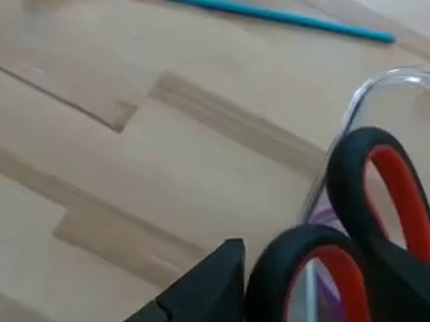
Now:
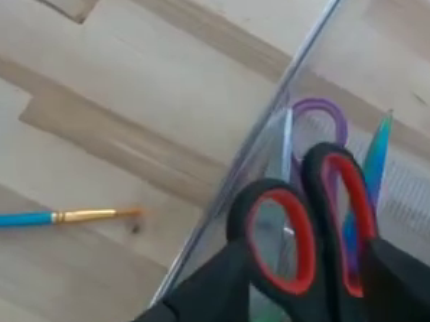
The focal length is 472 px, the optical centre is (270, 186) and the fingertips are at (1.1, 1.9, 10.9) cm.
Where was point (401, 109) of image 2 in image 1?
out of view
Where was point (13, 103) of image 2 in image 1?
[47, 217]
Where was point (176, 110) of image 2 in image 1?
[217, 219]
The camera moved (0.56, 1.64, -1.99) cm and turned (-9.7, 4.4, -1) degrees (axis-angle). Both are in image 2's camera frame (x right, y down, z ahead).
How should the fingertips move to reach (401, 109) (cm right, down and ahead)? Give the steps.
In image 1: out of view, so can't triangulate
Depth ≈ 27.3 cm
Right of the camera = (x - centre x) · depth / focal length = (401 - 270) · 27.3 / 472 = 7.6 cm
Down from the camera = (y - centre y) · depth / focal length = (109 - 186) · 27.3 / 472 = -4.5 cm
From the fingertips = (right, down, depth) - fingertips = (7.6, -4.5, 27.3) - (1.1, 1.9, 10.9) = (6.5, -6.4, 16.4) cm
Would closing now pinch that exact spot? no
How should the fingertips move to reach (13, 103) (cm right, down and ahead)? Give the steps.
In image 1: (47, 217)
Lens distortion: small
Without the rotation = (47, 217) rotated by (9.7, -4.4, 1) degrees = (0, 132)
Parallax in y = 132 - 103 = 29 px
Pixels from centre = 132 - 186 = -54 px
Depth = (focal length · move down - pixels from centre · move ahead) / parallax = (472 · 1.64 - (-54) · (-1.99)) / 29 = (774.08 - 107.46) / 29 = 666.62 / 29 = 23.0 cm
Right of the camera = (x - centre x) · depth / focal length = (13 - 270) · 23.0 / 472 = -12.5 cm
Down from the camera = (y - centre y) · depth / focal length = (103 - 186) · 23.0 / 472 = -4.0 cm
From the fingertips = (right, down, depth) - fingertips = (-12.5, -4.0, 23.0) - (1.1, 1.9, 10.9) = (-13.6, -5.9, 12.1) cm
Would closing now pinch that exact spot? no
